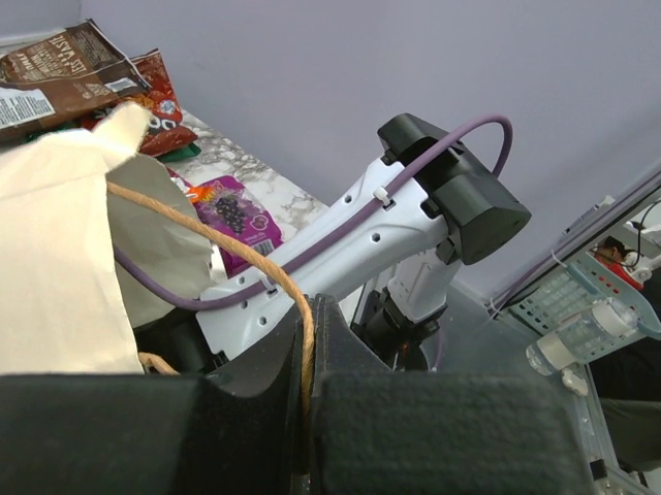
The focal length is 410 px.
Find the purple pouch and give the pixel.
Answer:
x=235, y=211
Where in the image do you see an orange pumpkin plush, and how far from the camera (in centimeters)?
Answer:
Not in frame
